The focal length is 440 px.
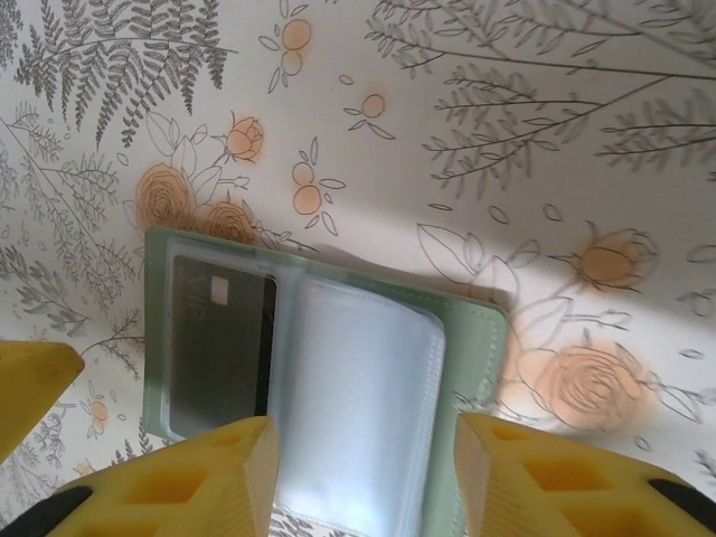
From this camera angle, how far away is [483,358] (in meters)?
0.141

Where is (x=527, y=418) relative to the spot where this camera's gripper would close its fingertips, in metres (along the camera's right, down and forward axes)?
(0.052, 0.013, 0.046)

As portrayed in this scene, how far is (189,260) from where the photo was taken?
182 millimetres

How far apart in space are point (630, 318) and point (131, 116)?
22.1 centimetres

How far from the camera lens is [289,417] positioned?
0.567 ft

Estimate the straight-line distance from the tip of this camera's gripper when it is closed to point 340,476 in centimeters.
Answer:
8.3

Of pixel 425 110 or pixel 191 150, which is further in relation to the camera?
pixel 191 150

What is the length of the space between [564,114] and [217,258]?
134 millimetres

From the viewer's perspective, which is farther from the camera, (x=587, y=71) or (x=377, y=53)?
(x=377, y=53)

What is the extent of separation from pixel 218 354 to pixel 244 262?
42 millimetres

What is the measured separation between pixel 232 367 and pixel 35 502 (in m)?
0.233

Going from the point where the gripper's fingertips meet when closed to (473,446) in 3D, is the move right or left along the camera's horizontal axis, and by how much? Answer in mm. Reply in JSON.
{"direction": "right", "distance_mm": 20}

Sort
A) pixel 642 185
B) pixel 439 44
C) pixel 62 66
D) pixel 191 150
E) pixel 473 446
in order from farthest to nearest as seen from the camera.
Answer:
pixel 62 66 → pixel 191 150 → pixel 439 44 → pixel 642 185 → pixel 473 446

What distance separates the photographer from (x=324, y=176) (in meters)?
0.163

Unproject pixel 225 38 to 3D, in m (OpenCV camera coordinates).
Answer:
(-0.055, -0.093, 0.176)

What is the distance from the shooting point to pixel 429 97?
0.466 feet

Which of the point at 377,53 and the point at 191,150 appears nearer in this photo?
the point at 377,53

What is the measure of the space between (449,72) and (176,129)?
12.4 cm

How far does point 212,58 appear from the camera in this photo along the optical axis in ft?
0.592

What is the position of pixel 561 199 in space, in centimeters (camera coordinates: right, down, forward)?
(5.9, -2.0, 12.8)

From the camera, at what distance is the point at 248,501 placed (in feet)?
0.238

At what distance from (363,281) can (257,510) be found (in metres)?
0.087

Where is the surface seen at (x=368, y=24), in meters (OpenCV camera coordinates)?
(0.003, -0.084, 0.148)

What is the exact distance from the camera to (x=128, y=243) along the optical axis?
21.7 centimetres

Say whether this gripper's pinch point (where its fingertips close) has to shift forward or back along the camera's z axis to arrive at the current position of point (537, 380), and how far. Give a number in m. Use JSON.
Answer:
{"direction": "forward", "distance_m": 0.044}

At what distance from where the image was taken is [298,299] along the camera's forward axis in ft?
0.556

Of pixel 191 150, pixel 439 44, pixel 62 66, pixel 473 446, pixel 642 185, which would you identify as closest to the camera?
pixel 473 446
